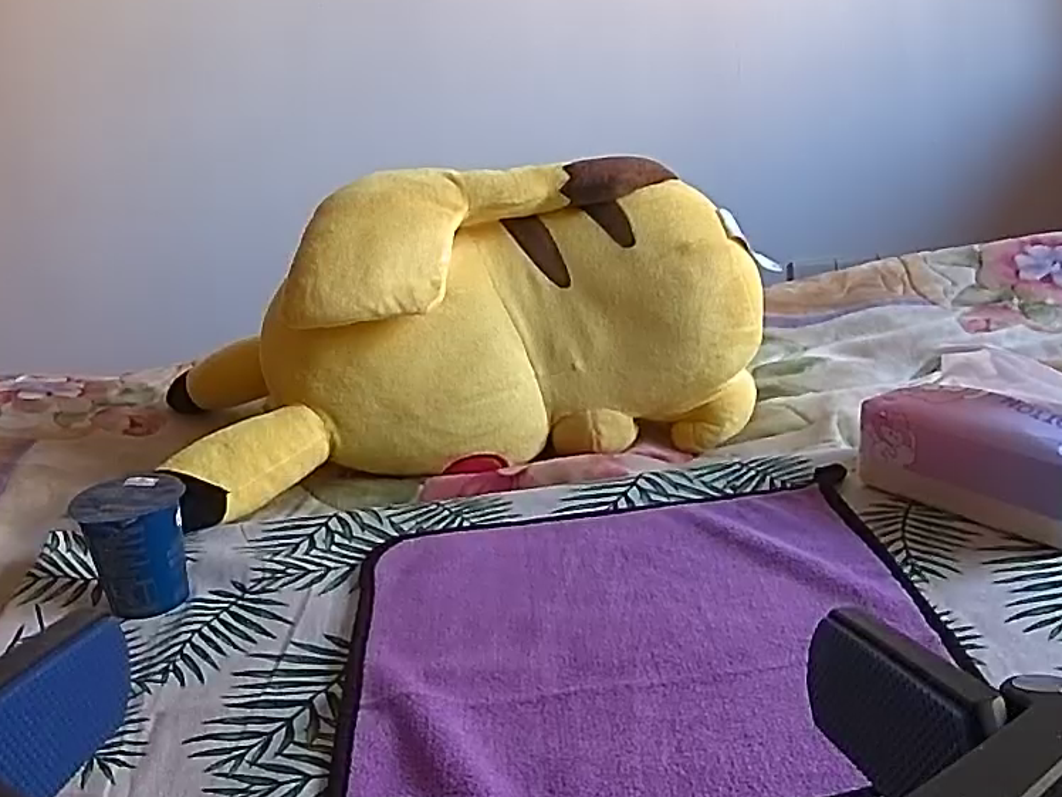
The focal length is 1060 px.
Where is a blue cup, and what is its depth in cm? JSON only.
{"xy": [134, 549], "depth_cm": 56.3}
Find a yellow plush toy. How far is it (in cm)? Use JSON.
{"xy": [510, 328], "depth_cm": 78.1}
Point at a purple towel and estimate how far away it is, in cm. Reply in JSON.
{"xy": [609, 641], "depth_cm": 50.4}
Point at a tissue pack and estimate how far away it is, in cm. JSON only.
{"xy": [993, 456], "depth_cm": 55.2}
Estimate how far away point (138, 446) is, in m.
0.895
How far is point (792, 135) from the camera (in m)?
1.787
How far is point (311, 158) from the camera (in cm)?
178.5
